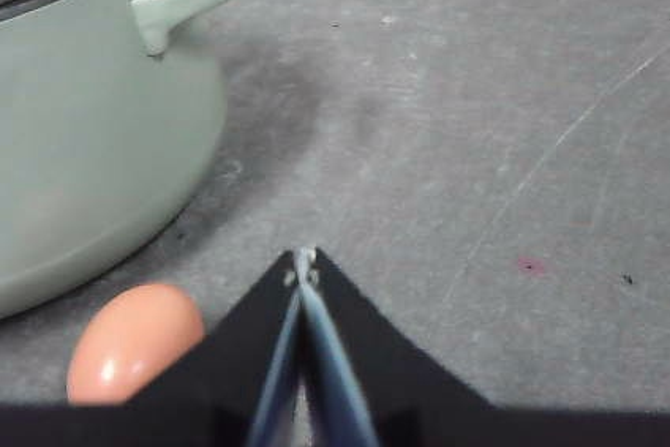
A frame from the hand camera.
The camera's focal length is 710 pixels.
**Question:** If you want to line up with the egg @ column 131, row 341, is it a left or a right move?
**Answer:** With respect to the fingers, the egg @ column 131, row 341 is located on the left.

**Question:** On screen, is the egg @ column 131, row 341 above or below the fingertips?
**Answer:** The egg @ column 131, row 341 appears below the fingertips in the photo.

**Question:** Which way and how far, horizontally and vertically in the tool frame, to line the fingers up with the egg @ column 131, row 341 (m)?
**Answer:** To line the gripper up with the egg @ column 131, row 341 in its own frame, it should move 0.057 m left and 0.081 m down.

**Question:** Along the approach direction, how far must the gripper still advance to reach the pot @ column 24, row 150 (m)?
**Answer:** Along the tool axis, the pot @ column 24, row 150 sits beyond the tool tip by 0.121 m.

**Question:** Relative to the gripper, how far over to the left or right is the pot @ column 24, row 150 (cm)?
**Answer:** The left-right offset of the pot @ column 24, row 150 with respect to the end effector is 9.9 cm left.

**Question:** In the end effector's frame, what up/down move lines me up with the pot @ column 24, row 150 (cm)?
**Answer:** In the tool frame, the vertical correction needed to align with the pot @ column 24, row 150 is 2.7 cm down.

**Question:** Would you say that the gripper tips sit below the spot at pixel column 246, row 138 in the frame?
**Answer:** Yes.

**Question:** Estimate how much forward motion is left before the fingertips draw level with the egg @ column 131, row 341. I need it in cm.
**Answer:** In the gripper's forward direction, the gap from the tips to the egg @ column 131, row 341 measures 8.3 cm.

